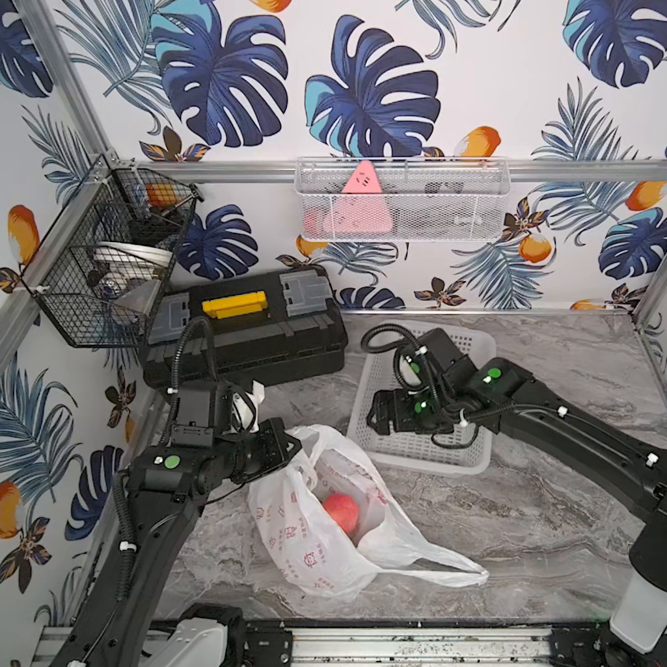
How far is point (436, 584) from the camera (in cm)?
71.1
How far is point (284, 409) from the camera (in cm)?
104.8
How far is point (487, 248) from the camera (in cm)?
112.3
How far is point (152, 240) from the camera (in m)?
0.924
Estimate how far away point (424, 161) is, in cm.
95.1
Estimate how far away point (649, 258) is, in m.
1.154
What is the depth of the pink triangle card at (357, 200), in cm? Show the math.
Opposite edges: (357, 166), (357, 233)
Real span ≈ 12.2 cm
Apparent span = 233 - 166 = 67 px
Focal length ≈ 490 px
Depth = focal length · real span / apparent span = 490 · 12.2 / 67 = 89.2 cm
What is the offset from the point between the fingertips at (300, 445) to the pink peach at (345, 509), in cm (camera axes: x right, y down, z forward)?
6.5, 12.2, 7.2
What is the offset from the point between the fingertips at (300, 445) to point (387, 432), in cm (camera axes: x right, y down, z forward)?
13.6, -2.6, -4.4
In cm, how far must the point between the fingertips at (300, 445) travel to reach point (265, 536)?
15.7
